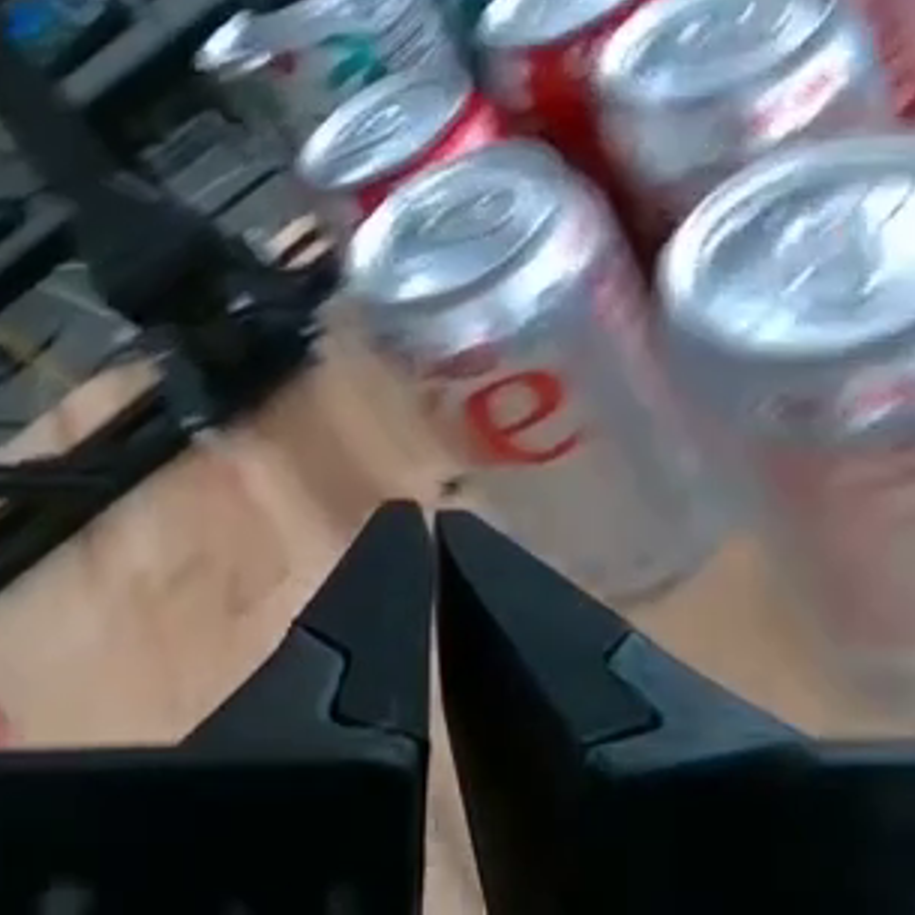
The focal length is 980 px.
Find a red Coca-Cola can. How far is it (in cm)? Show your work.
Position in the image: (421, 118)
Opposite edges: (315, 189), (474, 87)
Apparent size = √((474 − 315)² + (189 − 87)²) = 189 px
True size ≈ 5.3 cm
Depth = focal length × true size / apparent size = 980 × 5.3 / 189 = 27.5 cm
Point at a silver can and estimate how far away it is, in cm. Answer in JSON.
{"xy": [736, 73], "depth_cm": 21.7}
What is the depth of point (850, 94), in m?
0.22
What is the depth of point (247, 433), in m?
0.70
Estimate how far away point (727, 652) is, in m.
0.26
